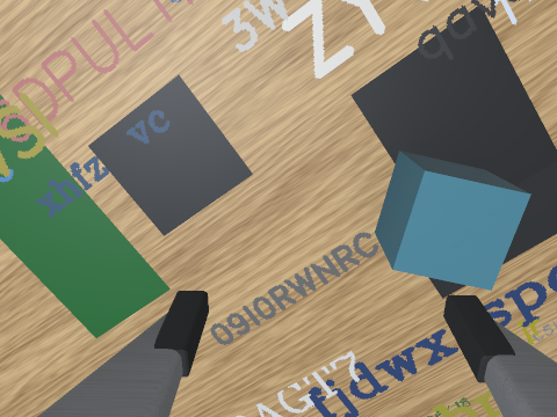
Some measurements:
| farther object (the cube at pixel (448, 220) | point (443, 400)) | point (443, 400) |
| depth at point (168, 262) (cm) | 21.1 |
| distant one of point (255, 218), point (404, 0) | point (255, 218) |
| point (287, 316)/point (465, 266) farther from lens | point (287, 316) |
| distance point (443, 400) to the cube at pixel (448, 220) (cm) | 12.5 |
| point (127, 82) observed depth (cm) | 18.6 |
